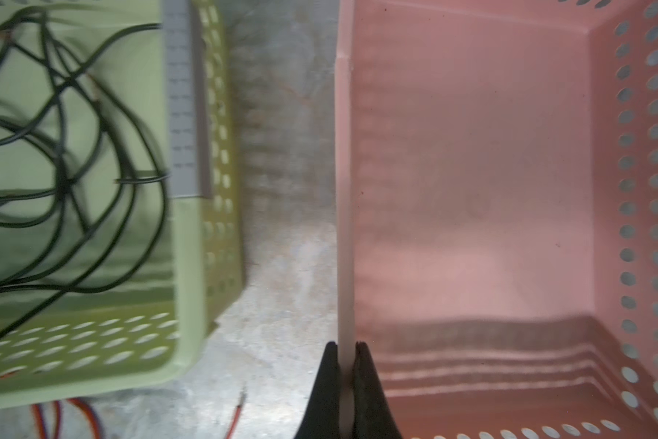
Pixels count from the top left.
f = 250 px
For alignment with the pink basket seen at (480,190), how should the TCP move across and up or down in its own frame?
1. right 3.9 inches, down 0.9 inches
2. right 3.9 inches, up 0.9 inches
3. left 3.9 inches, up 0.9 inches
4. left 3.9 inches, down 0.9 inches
2
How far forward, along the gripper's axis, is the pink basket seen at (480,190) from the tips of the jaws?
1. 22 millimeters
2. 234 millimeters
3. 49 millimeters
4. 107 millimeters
4
